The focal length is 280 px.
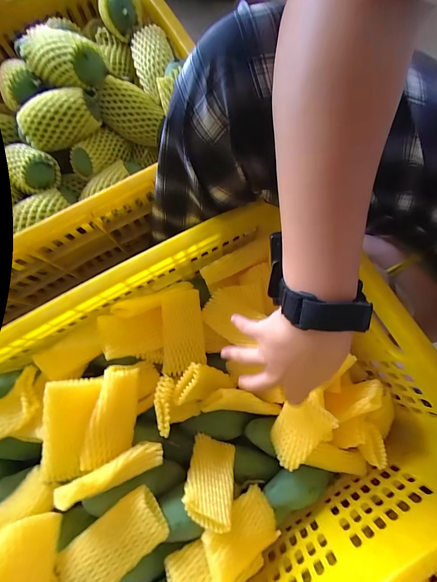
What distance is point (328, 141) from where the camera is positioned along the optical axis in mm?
214

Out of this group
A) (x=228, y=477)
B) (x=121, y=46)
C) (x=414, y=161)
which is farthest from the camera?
(x=121, y=46)

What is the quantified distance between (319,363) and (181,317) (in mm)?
204

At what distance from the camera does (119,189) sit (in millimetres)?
369

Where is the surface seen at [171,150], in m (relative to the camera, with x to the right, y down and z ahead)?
(-0.049, -0.145, 0.291)

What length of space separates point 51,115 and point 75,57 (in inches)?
3.15

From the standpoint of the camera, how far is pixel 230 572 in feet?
0.973

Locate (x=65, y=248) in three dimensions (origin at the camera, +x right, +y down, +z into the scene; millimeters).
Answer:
(-236, -65, 432)

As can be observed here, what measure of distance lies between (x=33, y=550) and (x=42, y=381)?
6.52 inches

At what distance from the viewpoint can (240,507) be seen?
0.334m

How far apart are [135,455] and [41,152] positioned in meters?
0.430

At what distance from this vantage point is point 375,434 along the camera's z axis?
0.372 metres

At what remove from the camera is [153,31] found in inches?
16.30

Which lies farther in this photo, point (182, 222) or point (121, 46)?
point (121, 46)

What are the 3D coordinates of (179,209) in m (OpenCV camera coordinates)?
(-0.052, -0.109, 0.376)

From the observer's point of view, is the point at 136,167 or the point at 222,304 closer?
the point at 222,304

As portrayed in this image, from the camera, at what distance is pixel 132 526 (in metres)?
0.297

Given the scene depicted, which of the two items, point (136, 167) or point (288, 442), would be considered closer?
point (288, 442)

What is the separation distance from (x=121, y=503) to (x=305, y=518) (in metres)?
0.261

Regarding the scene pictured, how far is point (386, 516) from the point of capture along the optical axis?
321 mm

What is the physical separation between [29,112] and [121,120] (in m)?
0.120

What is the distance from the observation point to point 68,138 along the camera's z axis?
0.412 meters

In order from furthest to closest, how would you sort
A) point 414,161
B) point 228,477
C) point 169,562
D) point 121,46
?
point 121,46, point 228,477, point 169,562, point 414,161
